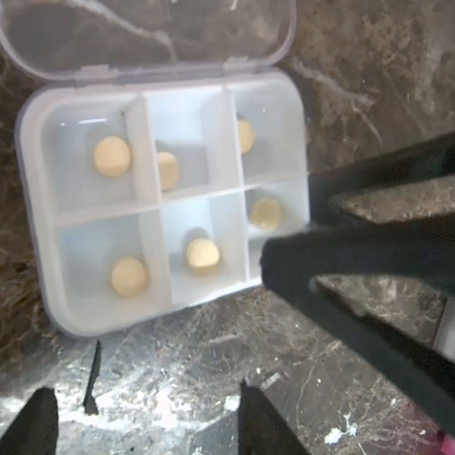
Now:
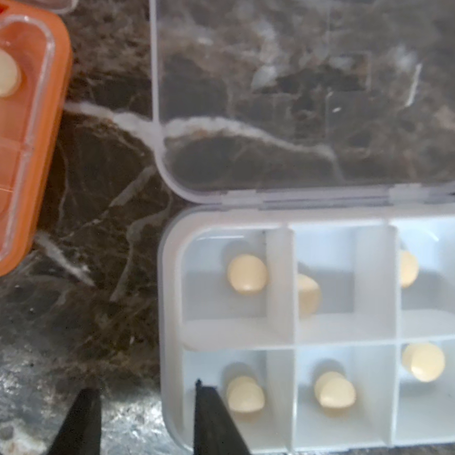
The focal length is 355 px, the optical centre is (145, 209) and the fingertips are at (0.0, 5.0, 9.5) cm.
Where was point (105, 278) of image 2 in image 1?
out of view
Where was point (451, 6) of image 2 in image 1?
out of view
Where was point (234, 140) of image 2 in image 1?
[76, 11]
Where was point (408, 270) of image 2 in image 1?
[245, 139]
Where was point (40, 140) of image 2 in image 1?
out of view
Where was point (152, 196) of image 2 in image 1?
out of view
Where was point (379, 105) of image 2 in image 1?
[209, 4]
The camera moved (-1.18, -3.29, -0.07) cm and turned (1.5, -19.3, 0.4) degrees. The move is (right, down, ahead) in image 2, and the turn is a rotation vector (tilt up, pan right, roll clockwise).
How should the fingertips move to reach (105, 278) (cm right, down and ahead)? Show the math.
Same point in image 1: out of view, so can't triangulate
Depth by eye ≈ 11.2 cm
Right of the camera = (x - centre x) · depth / focal length = (105 - 145) · 11.2 / 355 = -1.3 cm
Down from the camera = (y - centre y) · depth / focal length = (278 - 209) · 11.2 / 355 = 2.2 cm
Offset = (right, down, depth) - fingertips = (-1.3, 2.2, 11.2) - (0.0, 5.0, 9.5) = (-1.3, -2.8, 1.7) cm
Would the fingertips close on that exact spot? no
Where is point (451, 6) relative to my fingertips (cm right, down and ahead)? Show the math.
Same point in image 1: out of view, so can't triangulate
Depth by eye ≈ 10.9 cm
Right of the camera ≈ 9.4 cm
Down from the camera ≈ -5.8 cm
Offset = (right, down, depth) - fingertips = (9.4, -5.8, 10.9) - (0.0, 5.0, 9.5) = (9.4, -10.8, 1.4) cm
Would the fingertips close on that exact spot? no
